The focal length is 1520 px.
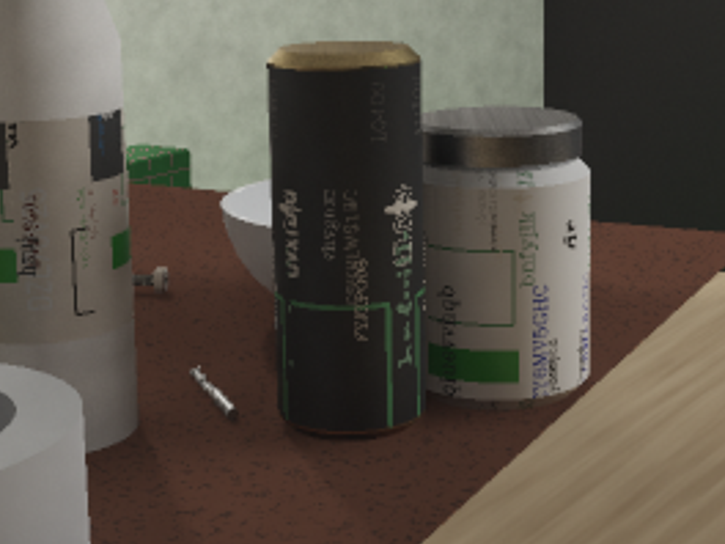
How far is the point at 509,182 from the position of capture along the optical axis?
53.2 centimetres

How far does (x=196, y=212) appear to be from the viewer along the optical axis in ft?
2.97

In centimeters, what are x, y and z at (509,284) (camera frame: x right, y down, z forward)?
(5.2, 0.4, 53.9)

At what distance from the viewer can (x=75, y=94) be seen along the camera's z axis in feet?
1.63

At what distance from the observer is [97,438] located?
52.7 cm

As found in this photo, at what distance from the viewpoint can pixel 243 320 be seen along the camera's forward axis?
0.68 m

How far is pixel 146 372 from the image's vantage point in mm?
610

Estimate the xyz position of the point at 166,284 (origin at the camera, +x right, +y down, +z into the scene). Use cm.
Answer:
(-9.4, 0.6, 72.9)

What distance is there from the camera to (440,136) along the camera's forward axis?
0.54m

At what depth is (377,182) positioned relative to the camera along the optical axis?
0.51 metres
